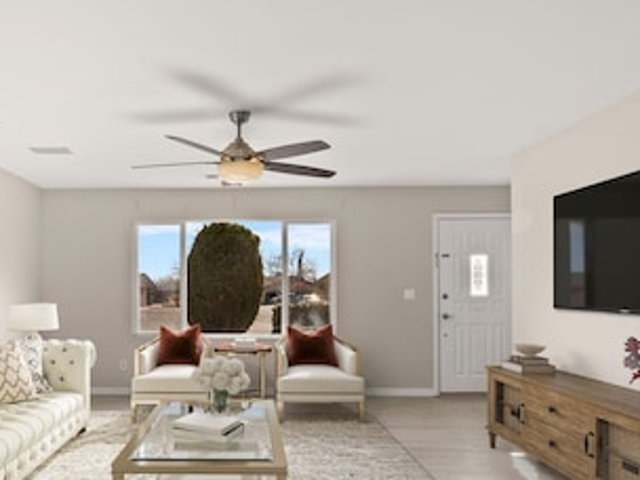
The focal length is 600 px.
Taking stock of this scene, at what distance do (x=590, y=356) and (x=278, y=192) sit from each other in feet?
12.9

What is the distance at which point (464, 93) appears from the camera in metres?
4.11

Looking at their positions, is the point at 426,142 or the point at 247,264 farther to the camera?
the point at 247,264

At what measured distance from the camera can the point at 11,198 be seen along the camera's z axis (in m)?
6.02

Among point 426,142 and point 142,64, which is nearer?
point 142,64

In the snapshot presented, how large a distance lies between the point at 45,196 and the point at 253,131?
3543 millimetres

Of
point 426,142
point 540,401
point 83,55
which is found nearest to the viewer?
point 83,55

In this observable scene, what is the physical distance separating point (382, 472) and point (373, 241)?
3581 millimetres

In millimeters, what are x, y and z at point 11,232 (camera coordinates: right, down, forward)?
(-3293, -81, 6003)

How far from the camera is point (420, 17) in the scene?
297cm

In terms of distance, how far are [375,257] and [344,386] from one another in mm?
1979

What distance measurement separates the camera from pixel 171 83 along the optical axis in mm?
3615

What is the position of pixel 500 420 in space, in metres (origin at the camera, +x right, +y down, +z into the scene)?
(1.39, 1.43, 4.82)

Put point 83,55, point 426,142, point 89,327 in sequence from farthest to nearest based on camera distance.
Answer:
point 89,327 → point 426,142 → point 83,55

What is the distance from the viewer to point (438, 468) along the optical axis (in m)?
4.32

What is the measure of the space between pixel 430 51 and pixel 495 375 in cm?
265

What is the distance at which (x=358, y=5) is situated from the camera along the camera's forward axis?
9.21ft

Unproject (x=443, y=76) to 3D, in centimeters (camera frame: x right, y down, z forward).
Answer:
(70, -95, 378)

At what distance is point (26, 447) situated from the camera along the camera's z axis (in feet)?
11.4

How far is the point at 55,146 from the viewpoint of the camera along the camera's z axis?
4968 mm

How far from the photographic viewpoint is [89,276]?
272 inches

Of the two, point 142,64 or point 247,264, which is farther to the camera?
point 247,264

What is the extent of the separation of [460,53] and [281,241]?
13.5ft
